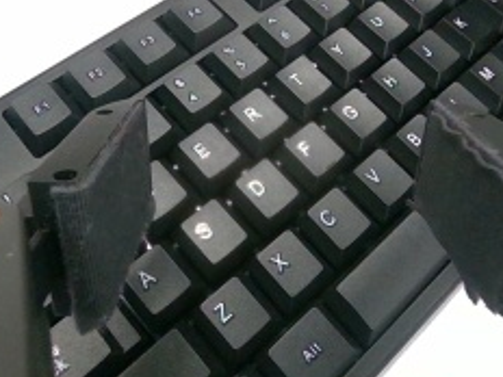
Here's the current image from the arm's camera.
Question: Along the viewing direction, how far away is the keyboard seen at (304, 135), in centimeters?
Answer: It's roughly 13.7 centimeters from the lens.

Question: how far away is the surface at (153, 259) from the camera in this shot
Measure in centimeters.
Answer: Approximately 12.0 centimeters.

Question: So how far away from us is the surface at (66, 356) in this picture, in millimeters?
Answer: Approximately 110 millimeters.

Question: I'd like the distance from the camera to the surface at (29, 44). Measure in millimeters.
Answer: About 167 millimeters.

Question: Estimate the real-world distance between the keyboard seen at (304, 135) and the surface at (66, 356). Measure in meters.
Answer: Just about 0.084 meters.

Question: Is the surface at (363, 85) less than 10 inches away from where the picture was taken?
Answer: Yes

